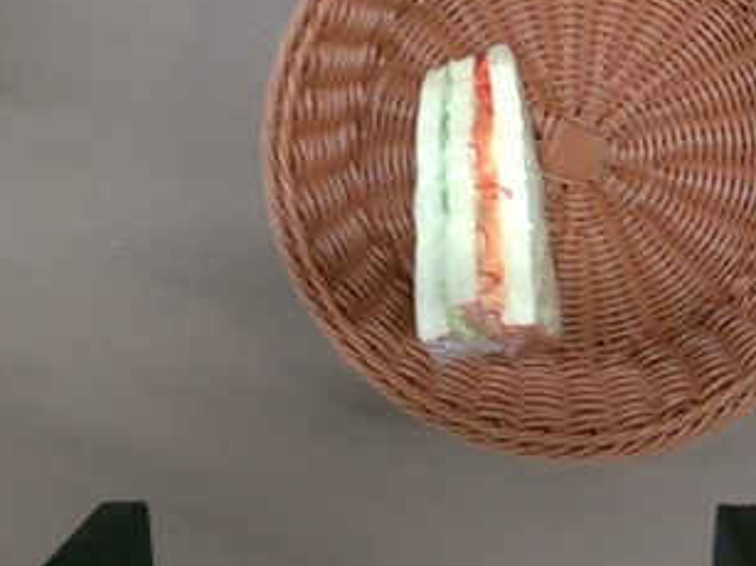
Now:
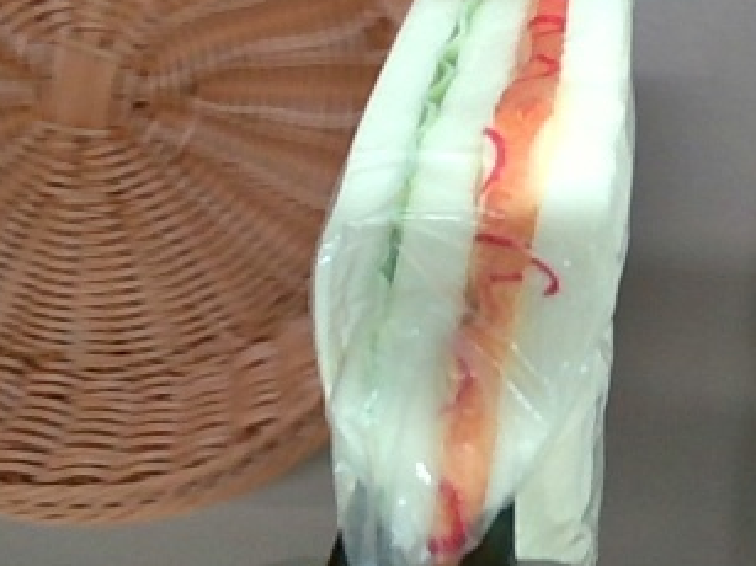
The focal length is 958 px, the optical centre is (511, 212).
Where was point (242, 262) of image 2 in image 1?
[660, 286]
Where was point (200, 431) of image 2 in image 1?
[626, 404]
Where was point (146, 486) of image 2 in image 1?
[604, 437]
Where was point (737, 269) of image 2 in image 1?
out of view
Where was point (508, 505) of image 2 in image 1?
moved
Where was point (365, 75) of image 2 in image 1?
out of view
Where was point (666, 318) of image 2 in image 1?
out of view
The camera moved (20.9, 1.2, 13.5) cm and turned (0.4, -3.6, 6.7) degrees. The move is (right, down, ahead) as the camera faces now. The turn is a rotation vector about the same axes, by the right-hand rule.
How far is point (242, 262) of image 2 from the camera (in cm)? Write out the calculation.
In image 1: (660, 286)
Lens distortion: small
Without the rotation = (660, 286) rotated by (-0.4, 3.6, -6.7) degrees = (730, 272)
Parallax in x = 730 - 242 = 488 px
Pixels from centre = 730 - 511 = 219 px
Depth = (focal length * move right - pixels from centre * move ahead) / parallax = (958 * 20.9 - 219 * 13.5) / 488 = (20022.2 - 2956.5) / 488 = 17065.7 / 488 = 35.0 cm
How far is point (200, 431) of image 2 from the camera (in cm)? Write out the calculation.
In image 1: (626, 404)
Lens distortion: small
Without the rotation = (626, 404) rotated by (-0.4, 3.6, -6.7) degrees = (710, 395)
Parallax in x = 710 - 200 = 510 px
Pixels from centre = 710 - 511 = 199 px
Depth = (focal length * move right - pixels from centre * move ahead) / parallax = (958 * 20.9 - 199 * 13.5) / 510 = (20022.2 - 2686.5) / 510 = 17335.7 / 510 = 34.0 cm
